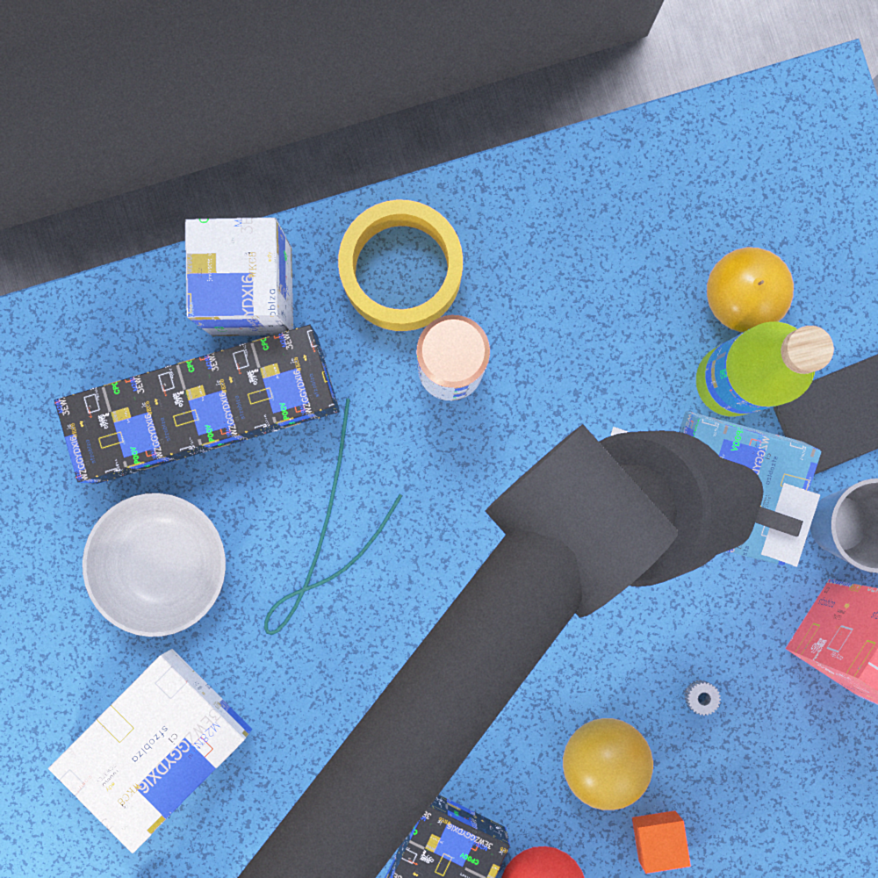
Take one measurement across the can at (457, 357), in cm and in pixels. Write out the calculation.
Physical size: about 5.1 cm
Opposite edges: (417, 357), (488, 357)
Size in pixels = 488 - 417 = 71 px
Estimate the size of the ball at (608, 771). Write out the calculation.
Physical size: about 6.9 cm
Opposite edges: (608, 718), (608, 809)
Size in pixels = 809 - 718 = 91 px
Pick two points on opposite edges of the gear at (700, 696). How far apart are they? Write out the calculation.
Physical size: about 2.7 cm
Opposite edges: (687, 687), (715, 706)
Size in pixels = sqrt((715 - 687)^2 + (706 - 687)^2) = 34 px
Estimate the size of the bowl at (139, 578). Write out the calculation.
Physical size: about 11.1 cm
Opposite edges: (103, 615), (204, 514)
Size in pixels = sqrt((204 - 103)^2 + (615 - 514)^2) = 143 px
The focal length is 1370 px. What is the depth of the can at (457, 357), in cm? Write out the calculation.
Depth = focal length * physical size / size in pixels = 1370 * 5.1 / 71 = 98.4 cm
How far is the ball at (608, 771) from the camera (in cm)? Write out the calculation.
Depth = focal length * physical size / size in pixels = 1370 * 6.9 / 91 = 103.9 cm
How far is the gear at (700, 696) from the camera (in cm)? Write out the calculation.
Depth = focal length * physical size / size in pixels = 1370 * 2.7 / 34 = 108.8 cm
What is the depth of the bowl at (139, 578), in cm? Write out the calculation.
Depth = focal length * physical size / size in pixels = 1370 * 11.1 / 143 = 106.3 cm
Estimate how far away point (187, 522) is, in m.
1.101
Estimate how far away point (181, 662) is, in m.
1.093
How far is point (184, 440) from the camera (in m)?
1.046
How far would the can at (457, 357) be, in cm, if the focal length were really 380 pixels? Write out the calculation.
Depth = focal length * physical size / size in pixels = 380 * 5.1 / 71 = 27.3 cm
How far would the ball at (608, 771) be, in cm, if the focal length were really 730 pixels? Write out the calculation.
Depth = focal length * physical size / size in pixels = 730 * 6.9 / 91 = 55.4 cm
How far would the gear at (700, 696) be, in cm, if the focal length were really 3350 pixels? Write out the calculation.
Depth = focal length * physical size / size in pixels = 3350 * 2.7 / 34 = 266.0 cm
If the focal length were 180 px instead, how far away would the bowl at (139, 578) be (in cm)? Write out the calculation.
Depth = focal length * physical size / size in pixels = 180 * 11.1 / 143 = 14.0 cm
